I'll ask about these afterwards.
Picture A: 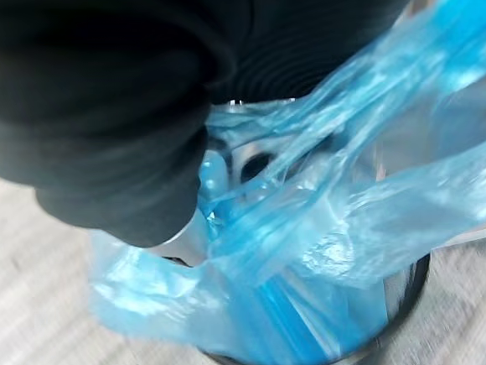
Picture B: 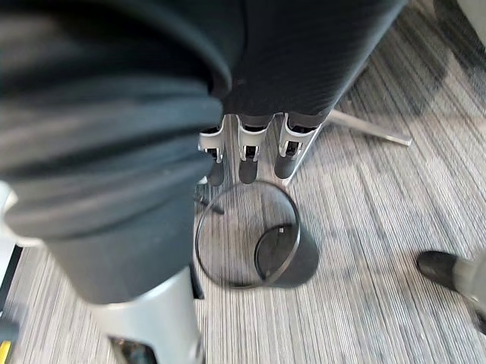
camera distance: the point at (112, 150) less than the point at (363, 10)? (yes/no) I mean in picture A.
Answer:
yes
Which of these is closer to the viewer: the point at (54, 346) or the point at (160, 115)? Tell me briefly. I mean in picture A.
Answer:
The closer one is the point at (160, 115).
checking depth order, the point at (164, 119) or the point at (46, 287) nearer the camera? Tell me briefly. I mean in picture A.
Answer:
I'd say the point at (164, 119).
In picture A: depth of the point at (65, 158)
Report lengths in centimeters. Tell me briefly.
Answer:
Looks like 6.1 centimetres.
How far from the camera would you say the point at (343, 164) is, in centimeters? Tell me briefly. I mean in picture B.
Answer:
The point at (343, 164) sits about 63.8 centimetres away.
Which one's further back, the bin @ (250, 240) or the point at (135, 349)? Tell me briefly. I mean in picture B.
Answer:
The bin @ (250, 240) is farther.
